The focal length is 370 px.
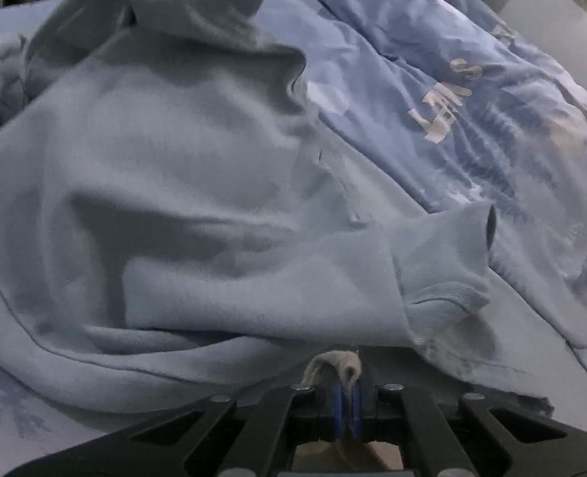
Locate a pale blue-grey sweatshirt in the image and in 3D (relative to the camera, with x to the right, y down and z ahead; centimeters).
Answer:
(137, 188), at (-7.8, -2.6, 17.3)

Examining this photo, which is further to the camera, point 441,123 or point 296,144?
point 441,123

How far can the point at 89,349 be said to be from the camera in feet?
0.48

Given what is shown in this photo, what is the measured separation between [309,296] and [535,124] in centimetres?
60.3

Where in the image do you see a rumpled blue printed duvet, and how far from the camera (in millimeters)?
(500, 118), 548 millimeters

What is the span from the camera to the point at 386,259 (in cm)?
19.6

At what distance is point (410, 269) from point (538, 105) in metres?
0.58

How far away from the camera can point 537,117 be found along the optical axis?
21.29 inches

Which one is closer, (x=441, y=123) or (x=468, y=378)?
(x=468, y=378)

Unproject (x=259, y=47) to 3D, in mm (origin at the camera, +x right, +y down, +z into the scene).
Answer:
(-28, -136, 241)

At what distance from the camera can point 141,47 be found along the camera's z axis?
213 mm

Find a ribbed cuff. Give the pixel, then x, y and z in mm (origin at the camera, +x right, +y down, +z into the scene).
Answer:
(450, 277), at (86, 21, 191)

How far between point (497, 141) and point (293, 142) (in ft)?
1.47

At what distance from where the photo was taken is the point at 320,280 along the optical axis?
182 mm

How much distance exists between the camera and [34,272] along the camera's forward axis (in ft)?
0.48

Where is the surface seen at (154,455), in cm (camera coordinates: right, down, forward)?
(-3.0, 4.2, 6.2)

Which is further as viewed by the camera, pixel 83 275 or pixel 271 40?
pixel 271 40

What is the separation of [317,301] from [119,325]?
97 millimetres

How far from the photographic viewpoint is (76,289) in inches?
5.92

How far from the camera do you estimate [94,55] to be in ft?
0.68
